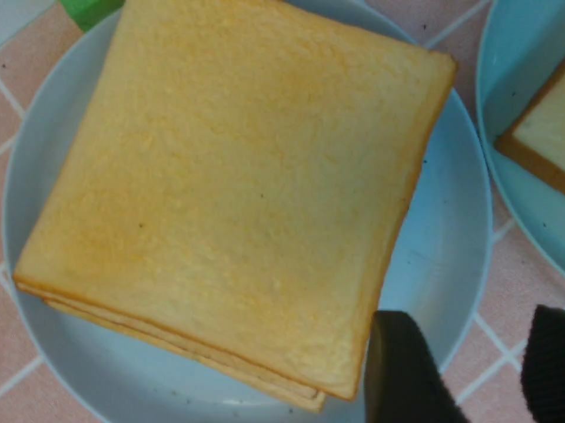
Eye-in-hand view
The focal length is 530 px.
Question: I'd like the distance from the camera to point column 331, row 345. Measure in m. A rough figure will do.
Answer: Depth: 0.19 meters.

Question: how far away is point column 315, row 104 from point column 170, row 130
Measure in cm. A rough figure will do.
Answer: Roughly 6 centimeters.

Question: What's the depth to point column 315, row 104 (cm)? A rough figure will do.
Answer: Depth: 20 centimeters.

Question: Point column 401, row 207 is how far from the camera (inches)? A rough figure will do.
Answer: Approximately 8 inches.

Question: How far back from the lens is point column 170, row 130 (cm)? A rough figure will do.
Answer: Somewhere near 20 centimeters.

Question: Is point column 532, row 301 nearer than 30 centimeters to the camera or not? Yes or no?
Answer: yes

